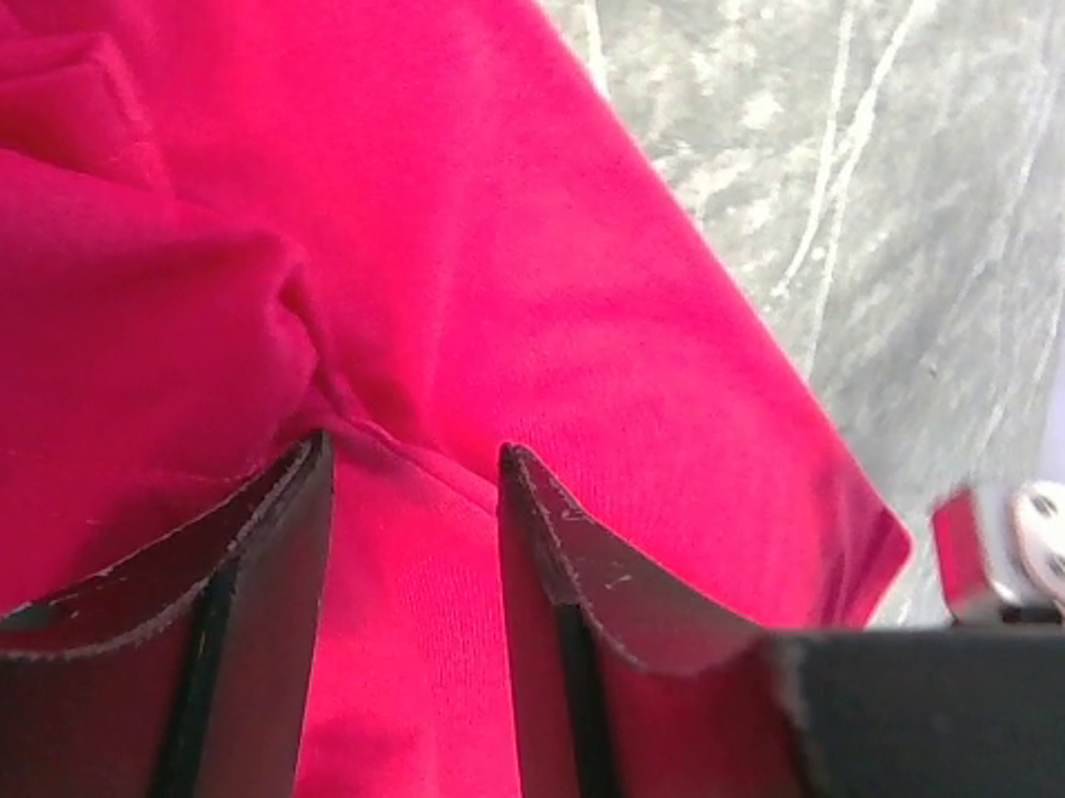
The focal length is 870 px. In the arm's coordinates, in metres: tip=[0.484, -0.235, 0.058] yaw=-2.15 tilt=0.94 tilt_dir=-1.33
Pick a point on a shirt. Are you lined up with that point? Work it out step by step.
Shirt: at (474, 196)
Going straight down, the gripper lands at: (314, 418)
Gap right in the image ≈ 0.046 m
Gap up in the image ≈ 0.041 m
Image right, in the arm's axes = (cos(yaw), sin(yaw)) = (cos(-2.15), sin(-2.15)) = (-0.547, -0.837)
Image up, in the arm's axes = (-sin(yaw), cos(yaw)) = (0.837, -0.547)
Move = gap right × image right + gap up × image up = 0.046 × (-0.547, -0.837) + 0.041 × (0.837, -0.547) = (0.009, -0.061) m
Goal = tip + move = (0.484, -0.235) + (0.009, -0.061) = (0.493, -0.296) m
Distance to move = √(0.009² + (-0.061)²) = 0.062 m
Lined up (within 0.02 m)? 0.062 ≥ 0.02, so no
